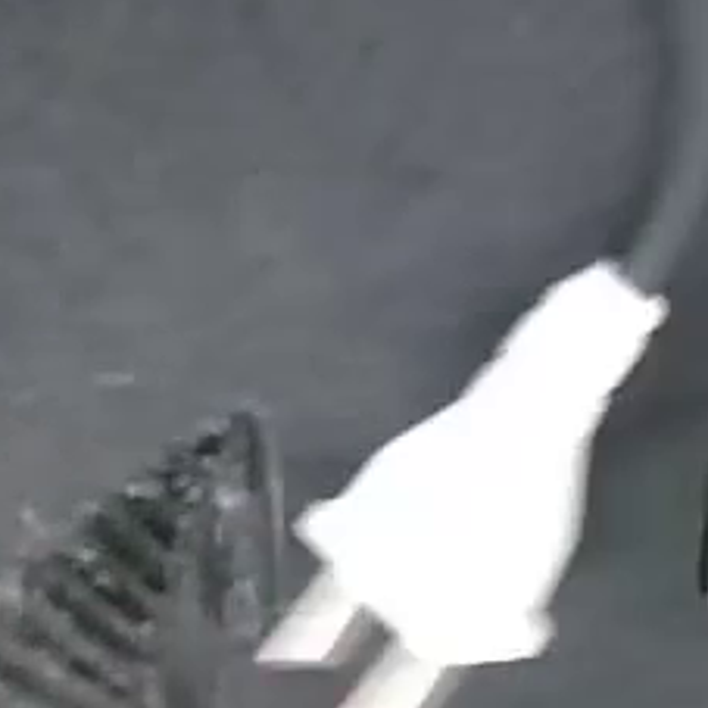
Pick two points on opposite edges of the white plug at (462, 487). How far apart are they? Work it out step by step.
True size ≈ 2.2 cm
Endpoints: (409, 429), (554, 588)
Size in the image = √((554 − 409)² + (588 − 429)²) = 215 px
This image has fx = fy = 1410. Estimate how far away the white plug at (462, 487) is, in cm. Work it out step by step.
Distance = focal length × true size / size in the image = 1410 × 2.2 / 215 = 14.4 cm
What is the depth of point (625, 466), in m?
0.150
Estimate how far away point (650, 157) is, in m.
0.135
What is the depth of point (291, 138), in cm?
13.6
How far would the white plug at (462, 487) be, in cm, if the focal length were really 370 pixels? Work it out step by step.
Distance = focal length × true size / size in the image = 370 × 2.2 / 215 = 3.8 cm
